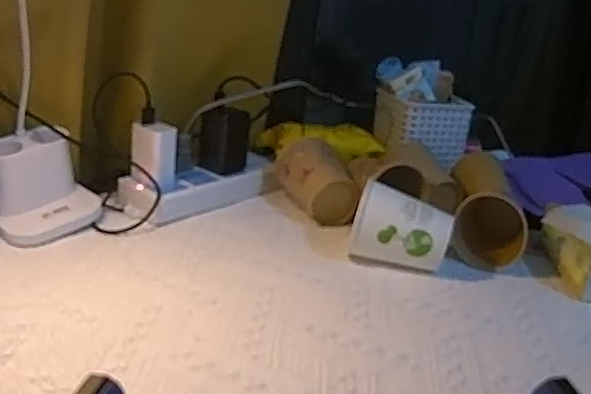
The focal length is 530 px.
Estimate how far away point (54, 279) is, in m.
0.368
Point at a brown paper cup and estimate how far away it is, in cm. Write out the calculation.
Position in the image: (310, 172)
Edges: (294, 201), (344, 166)
Size in pixels = sqrt((344 - 294)^2 + (201 - 166)^2) = 61 px
Physical size: about 5.9 cm
Distance = focal length * physical size / size in pixels = 530 * 5.9 / 61 = 51.3 cm
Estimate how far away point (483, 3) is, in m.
0.891
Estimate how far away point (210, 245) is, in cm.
45.9
